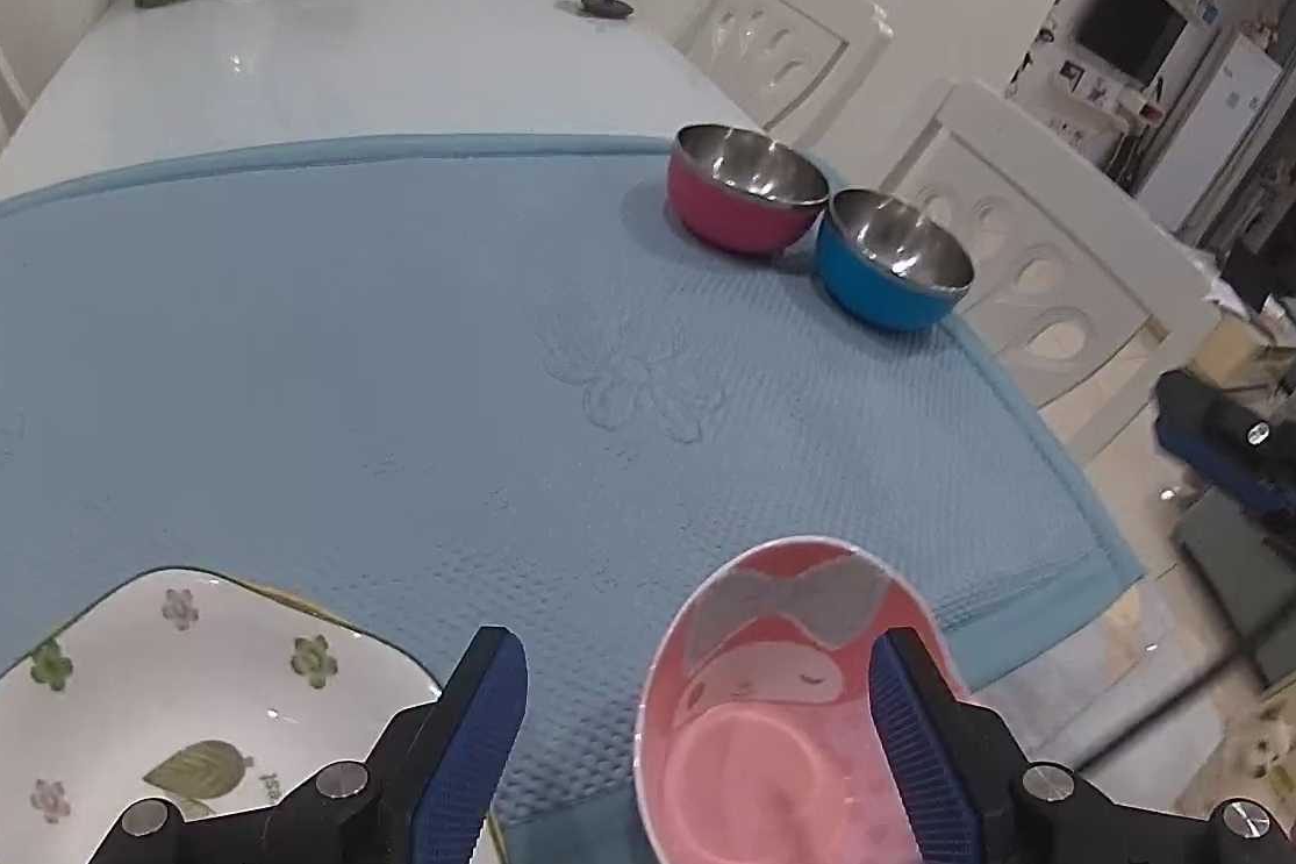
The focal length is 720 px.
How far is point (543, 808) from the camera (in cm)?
23.0
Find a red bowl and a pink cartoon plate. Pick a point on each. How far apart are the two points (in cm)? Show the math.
Red bowl: pixel (744, 193), depth ≈ 44.5 cm
Pink cartoon plate: pixel (770, 801), depth ≈ 25.3 cm
Offset across the image ≈ 30.5 cm
Depth offset = 44.5 − 25.3 = 19.2 cm
Straight-line distance = √(offset across the image² + depth offset²) = √(30.5² + 19.2²) = 36.0 cm
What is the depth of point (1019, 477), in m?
0.441
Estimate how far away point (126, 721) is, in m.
0.167
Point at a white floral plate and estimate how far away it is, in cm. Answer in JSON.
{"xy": [188, 686], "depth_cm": 18.3}
